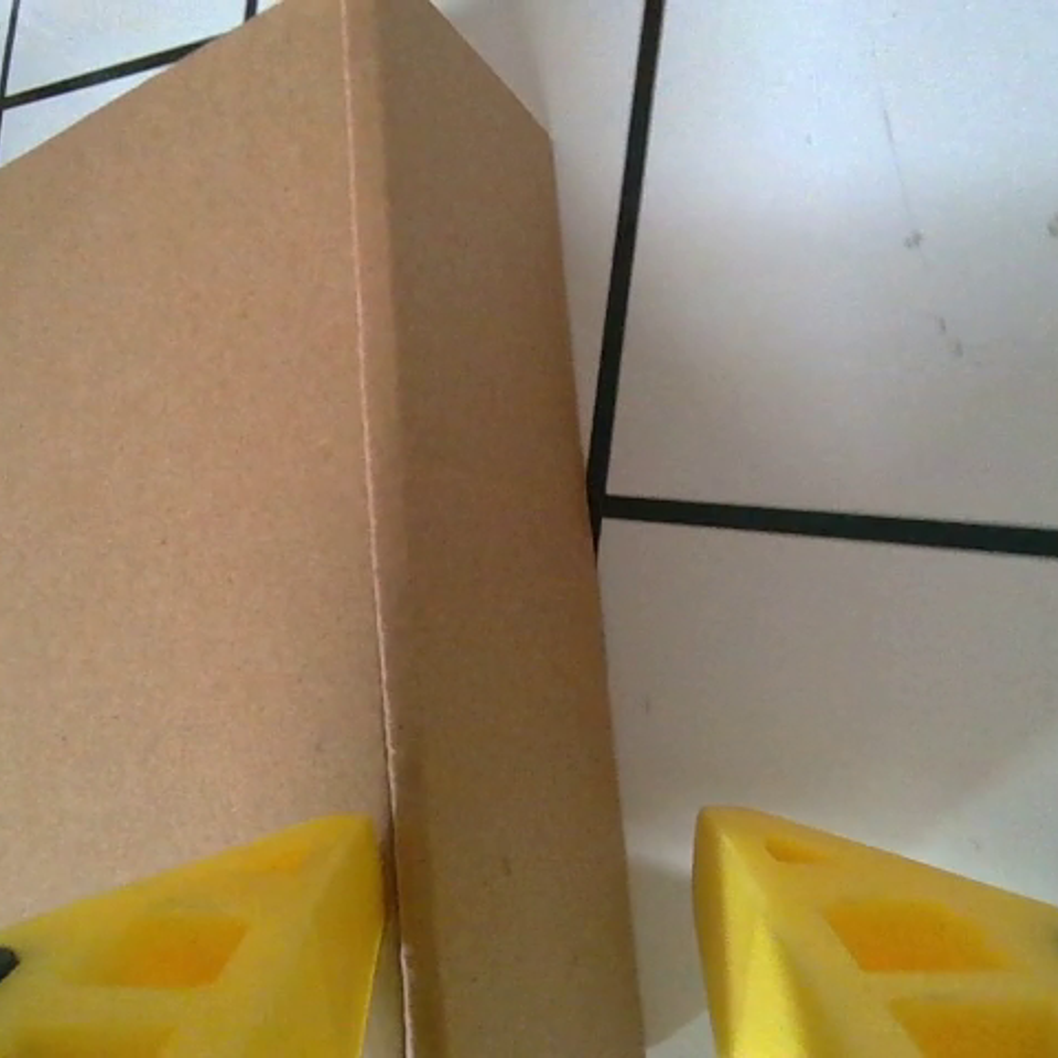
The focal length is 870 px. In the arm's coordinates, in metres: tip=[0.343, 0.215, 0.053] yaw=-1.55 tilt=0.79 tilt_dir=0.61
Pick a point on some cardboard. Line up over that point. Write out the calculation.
Cardboard: at (201, 556)
Going straight down, the gripper lands at: (672, 807)
Gap right in the image ~ -0.044 m
Gap up in the image ~ 0.036 m
Image right, in the arm's axes = (cos(yaw), sin(yaw)) = (cos(-1.55), sin(-1.55)) = (0.021, -1.000)
Image up, in the arm's axes = (-sin(yaw), cos(yaw)) = (1.000, 0.021)
Move = gap right * image right + gap up * image up = -0.044 * (0.021, -1.000) + 0.036 * (1.000, 0.021) = (0.035, 0.045) m
Target = tip + move = (0.343, 0.215) + (0.035, 0.045) = (0.378, 0.260) m
Length of the move = sqrt(0.035**2 + 0.045**2) = 0.057 m
Lined up before the move (within 0.02 m)? 0.057 >= 0.02, so no
